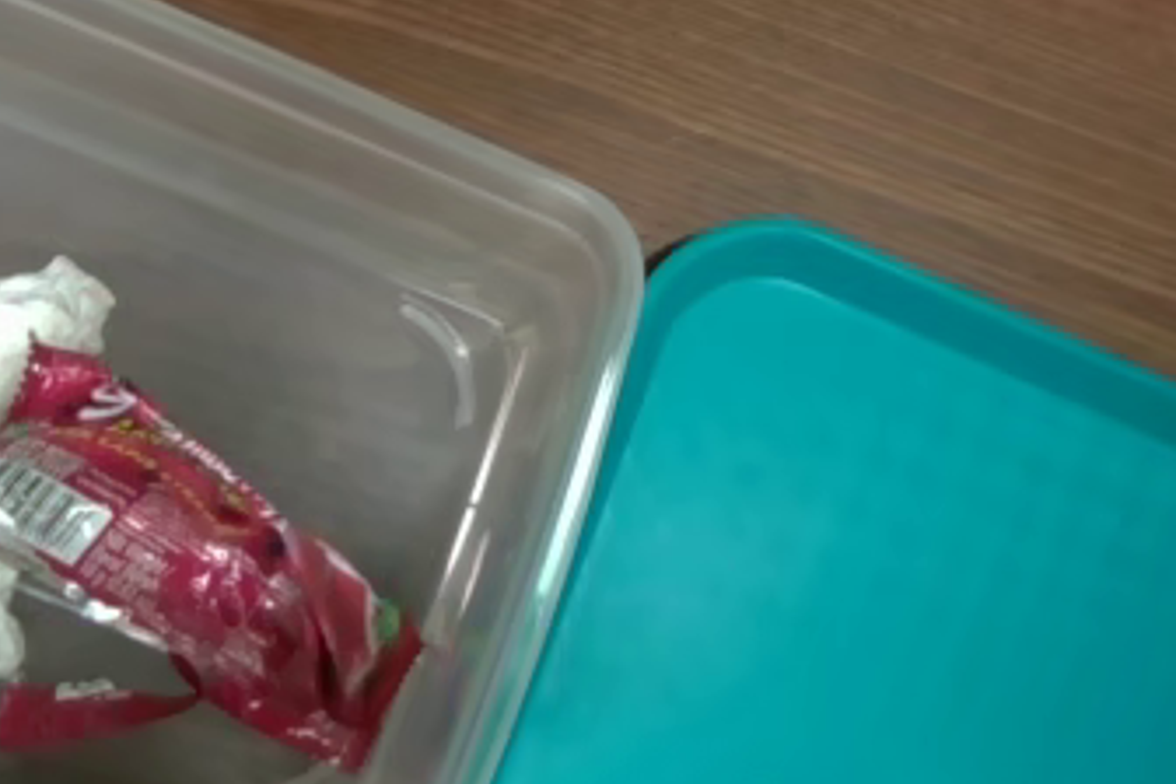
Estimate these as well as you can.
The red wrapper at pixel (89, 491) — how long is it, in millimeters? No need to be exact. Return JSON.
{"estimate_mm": 120}
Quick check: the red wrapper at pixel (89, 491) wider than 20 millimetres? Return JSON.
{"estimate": true}
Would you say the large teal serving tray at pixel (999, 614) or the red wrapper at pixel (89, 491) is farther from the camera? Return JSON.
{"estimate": "large teal serving tray"}
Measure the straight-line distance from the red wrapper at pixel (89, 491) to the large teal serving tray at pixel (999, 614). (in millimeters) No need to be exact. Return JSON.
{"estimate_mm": 267}
